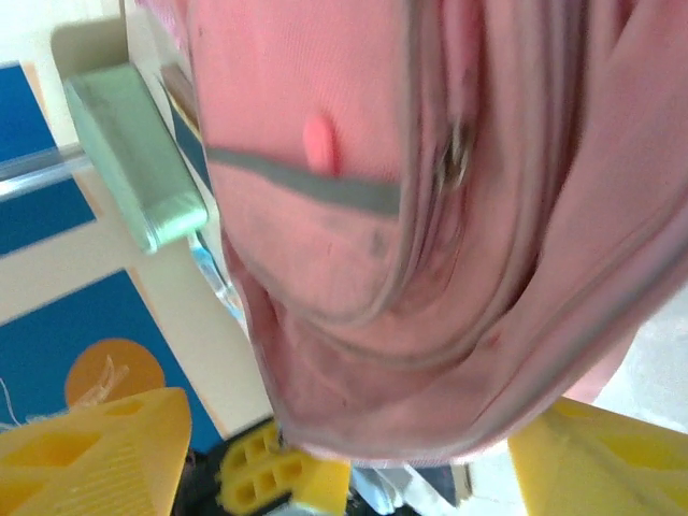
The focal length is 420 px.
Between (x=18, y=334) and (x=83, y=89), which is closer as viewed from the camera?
(x=83, y=89)

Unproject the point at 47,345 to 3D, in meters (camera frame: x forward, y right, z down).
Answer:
(0.742, -0.522, 0.155)

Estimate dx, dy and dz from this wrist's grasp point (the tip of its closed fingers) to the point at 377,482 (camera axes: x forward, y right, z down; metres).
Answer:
(0.364, 0.038, 0.211)

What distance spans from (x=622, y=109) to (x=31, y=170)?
3.094ft

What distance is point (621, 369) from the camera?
0.620 feet

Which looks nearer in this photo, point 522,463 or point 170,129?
point 522,463

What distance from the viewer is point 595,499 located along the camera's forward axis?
0.063m

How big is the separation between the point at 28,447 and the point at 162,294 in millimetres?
823

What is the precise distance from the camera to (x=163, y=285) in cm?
83.6

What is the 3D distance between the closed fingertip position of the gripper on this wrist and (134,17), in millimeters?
578

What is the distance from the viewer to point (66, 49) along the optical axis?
1.919 ft

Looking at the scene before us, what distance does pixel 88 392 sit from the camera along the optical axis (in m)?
0.750

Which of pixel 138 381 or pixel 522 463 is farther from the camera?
pixel 138 381

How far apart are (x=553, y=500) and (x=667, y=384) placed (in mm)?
140

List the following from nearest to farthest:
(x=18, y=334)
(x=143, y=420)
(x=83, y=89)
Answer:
(x=143, y=420) < (x=83, y=89) < (x=18, y=334)

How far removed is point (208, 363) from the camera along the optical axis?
0.837 m

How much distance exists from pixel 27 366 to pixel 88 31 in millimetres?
556

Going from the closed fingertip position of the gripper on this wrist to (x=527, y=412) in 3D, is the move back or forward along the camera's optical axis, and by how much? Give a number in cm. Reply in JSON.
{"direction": "back", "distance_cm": 1.9}

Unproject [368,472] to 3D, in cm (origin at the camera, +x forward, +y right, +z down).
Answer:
(46.1, 2.9, 23.5)

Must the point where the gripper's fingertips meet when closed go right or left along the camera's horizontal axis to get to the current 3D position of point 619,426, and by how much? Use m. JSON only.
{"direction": "right", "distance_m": 0.047}

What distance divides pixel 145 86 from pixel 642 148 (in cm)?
65.5

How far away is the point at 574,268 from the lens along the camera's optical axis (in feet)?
0.231

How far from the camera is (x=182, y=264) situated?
2.812 feet

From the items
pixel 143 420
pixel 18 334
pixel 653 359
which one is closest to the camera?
pixel 143 420

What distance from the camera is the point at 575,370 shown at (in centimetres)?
6.7

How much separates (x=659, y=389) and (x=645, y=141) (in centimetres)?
16.3

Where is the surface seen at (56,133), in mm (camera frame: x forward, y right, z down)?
(745, -509, -221)
